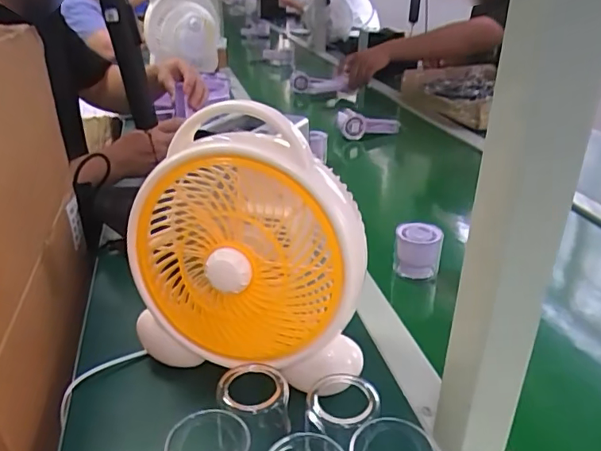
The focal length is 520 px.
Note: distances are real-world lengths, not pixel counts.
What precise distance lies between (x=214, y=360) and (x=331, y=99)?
124.8 centimetres

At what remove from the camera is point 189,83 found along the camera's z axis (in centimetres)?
100.2

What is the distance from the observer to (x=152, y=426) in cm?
45.2

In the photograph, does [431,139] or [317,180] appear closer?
[317,180]

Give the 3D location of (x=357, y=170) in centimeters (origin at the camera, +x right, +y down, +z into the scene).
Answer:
(14.2, -13.7, 128.0)

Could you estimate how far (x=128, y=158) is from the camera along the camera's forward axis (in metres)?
0.935

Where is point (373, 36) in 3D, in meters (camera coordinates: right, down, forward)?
(0.213, -0.549, 1.504)

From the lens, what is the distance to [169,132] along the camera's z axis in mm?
940

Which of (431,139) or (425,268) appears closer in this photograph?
(425,268)

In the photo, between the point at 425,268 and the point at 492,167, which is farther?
the point at 425,268

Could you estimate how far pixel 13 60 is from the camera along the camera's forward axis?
57.3 centimetres

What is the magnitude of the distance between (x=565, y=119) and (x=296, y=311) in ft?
0.822

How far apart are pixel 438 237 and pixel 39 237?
0.457 m

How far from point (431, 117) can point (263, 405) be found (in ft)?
3.212

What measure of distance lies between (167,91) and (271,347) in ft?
2.401

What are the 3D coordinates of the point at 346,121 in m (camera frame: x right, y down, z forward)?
(0.105, -0.236, 1.174)

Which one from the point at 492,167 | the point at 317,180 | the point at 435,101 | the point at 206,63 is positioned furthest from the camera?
the point at 206,63

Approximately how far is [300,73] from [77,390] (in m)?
1.365

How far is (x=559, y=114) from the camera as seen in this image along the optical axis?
0.285m

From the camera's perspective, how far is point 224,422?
423 mm

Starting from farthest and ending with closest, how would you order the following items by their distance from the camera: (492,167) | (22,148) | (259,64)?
(259,64) > (22,148) > (492,167)

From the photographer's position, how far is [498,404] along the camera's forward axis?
0.371m

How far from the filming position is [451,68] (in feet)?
4.810
